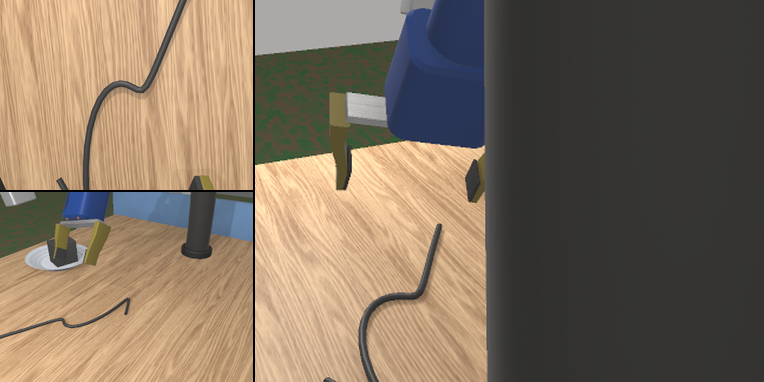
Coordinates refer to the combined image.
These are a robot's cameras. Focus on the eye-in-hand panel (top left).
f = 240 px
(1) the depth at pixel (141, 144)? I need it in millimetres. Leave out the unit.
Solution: 226
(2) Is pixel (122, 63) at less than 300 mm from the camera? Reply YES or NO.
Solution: YES
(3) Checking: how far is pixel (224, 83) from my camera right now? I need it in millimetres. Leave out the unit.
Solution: 207
